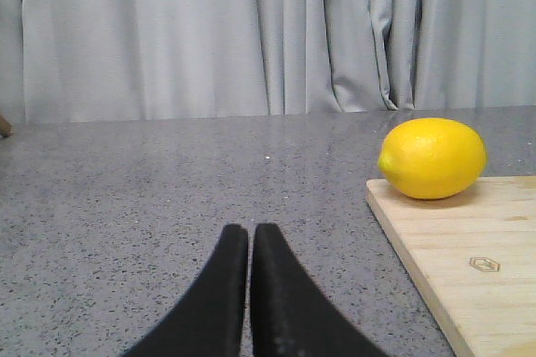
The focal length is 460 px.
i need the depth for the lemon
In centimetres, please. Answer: Around 33.9 centimeters
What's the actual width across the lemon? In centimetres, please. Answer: Around 8.0 centimeters
